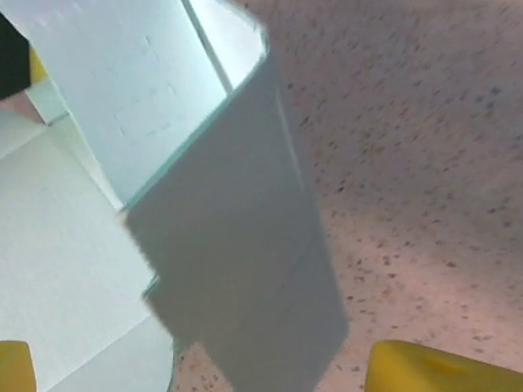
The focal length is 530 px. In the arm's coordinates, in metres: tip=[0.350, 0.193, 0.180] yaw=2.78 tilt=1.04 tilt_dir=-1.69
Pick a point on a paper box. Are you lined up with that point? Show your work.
Paper box: pixel (110, 233)
Going straight down, the gripper lands at: (245, 387)
Gap right in the image ≈ -0.070 m
Gap up in the image ≈ 0.070 m
Image right, in the arm's axes = (cos(yaw), sin(yaw)) = (cos(2.78), sin(2.78)) = (-0.935, 0.354)
Image up, in the arm's axes = (-sin(yaw), cos(yaw)) = (-0.354, -0.935)
Move = gap right × image right + gap up × image up = -0.070 × (-0.935, 0.354) + 0.070 × (-0.354, -0.935) = (0.041, -0.090) m
Target = tip + move = (0.350, 0.193) + (0.041, -0.090) = (0.391, 0.103) m
Length of the move = √(0.041² + (-0.090)²) = 0.099 m
Lined up (within 0.02 m)? 0.099 ≥ 0.02, so no
